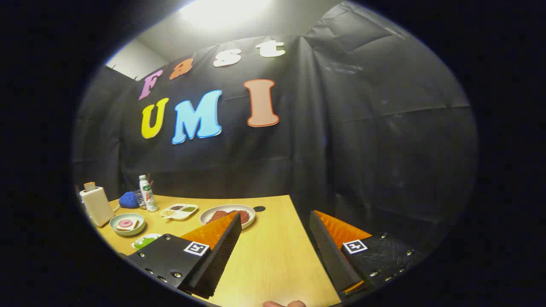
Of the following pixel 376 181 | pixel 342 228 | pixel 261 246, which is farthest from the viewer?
pixel 376 181

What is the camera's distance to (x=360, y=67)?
458mm

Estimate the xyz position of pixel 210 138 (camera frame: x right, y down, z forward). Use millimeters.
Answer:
(-341, -121, 654)

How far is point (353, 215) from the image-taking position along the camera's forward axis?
1.528 feet

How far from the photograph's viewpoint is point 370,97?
44.7 centimetres

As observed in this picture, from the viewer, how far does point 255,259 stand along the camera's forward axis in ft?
0.749

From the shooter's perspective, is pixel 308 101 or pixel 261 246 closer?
pixel 261 246

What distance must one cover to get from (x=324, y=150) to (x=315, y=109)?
22.0 centimetres

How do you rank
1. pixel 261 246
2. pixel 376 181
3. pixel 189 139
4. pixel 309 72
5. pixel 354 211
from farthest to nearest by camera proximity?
pixel 189 139
pixel 309 72
pixel 354 211
pixel 376 181
pixel 261 246

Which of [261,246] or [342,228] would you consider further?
[261,246]

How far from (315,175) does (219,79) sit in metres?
0.804

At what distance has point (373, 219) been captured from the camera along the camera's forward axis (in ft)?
1.359

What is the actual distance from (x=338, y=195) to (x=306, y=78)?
0.676 m

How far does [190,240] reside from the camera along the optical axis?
72 millimetres

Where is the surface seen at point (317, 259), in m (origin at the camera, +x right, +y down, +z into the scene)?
(0.083, 0.239, 0.207)

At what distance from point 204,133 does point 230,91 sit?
0.966 ft

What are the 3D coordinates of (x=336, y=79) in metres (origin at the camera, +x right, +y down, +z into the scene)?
(0.290, -0.449, 0.533)

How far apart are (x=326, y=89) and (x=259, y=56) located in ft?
1.652

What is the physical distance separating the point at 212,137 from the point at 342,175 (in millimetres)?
649

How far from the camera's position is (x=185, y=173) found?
2.178 feet

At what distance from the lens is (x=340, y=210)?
0.528 metres

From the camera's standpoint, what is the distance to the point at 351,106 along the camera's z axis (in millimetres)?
501
